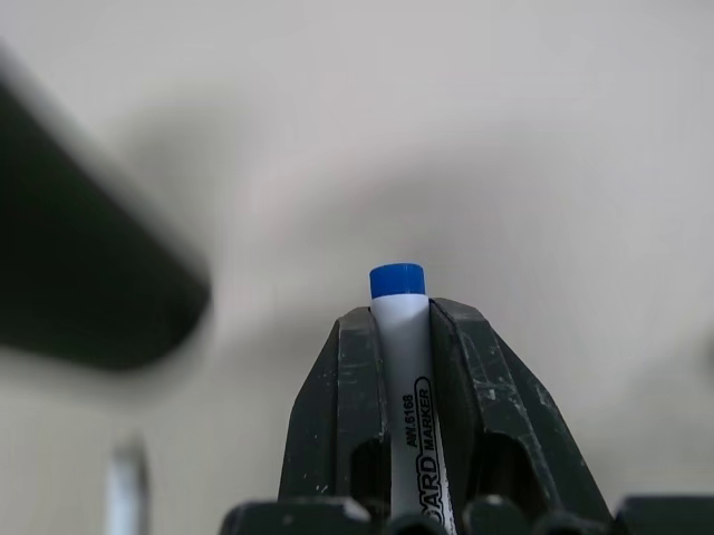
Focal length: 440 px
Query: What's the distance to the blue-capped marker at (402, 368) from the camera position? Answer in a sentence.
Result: From the lens, the blue-capped marker at (402, 368) is about 9.0 cm away.
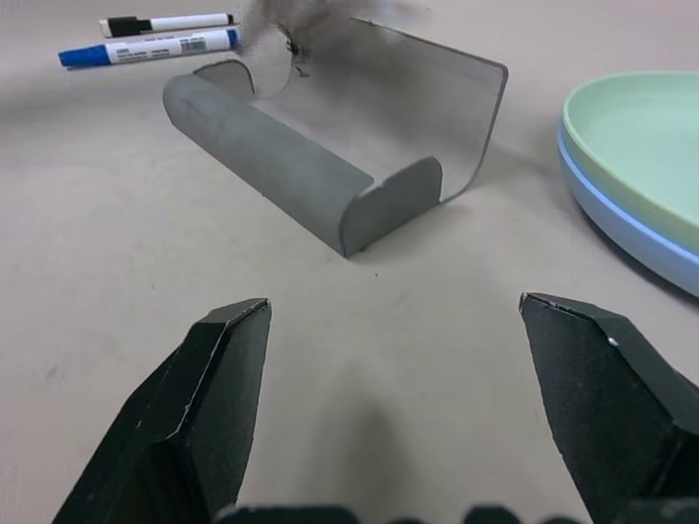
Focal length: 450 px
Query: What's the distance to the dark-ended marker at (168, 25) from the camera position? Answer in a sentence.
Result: From the lens, the dark-ended marker at (168, 25) is about 36.7 cm away.
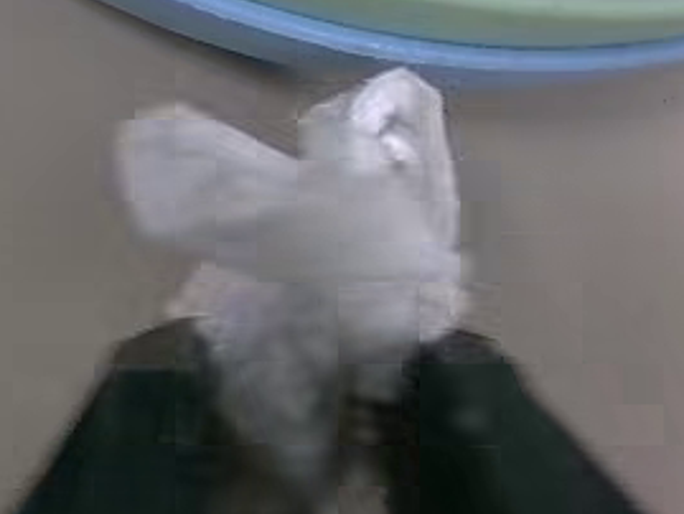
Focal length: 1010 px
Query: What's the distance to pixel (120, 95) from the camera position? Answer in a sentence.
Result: From the lens, pixel (120, 95) is about 12.2 cm away.
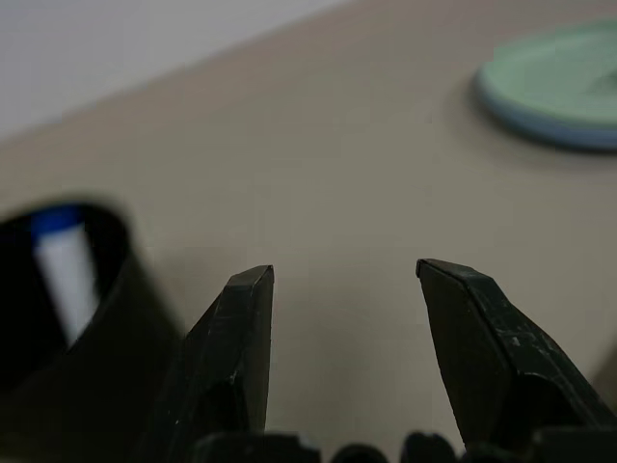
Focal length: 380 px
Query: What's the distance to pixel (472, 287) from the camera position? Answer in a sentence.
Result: From the lens, pixel (472, 287) is about 7.6 cm away.
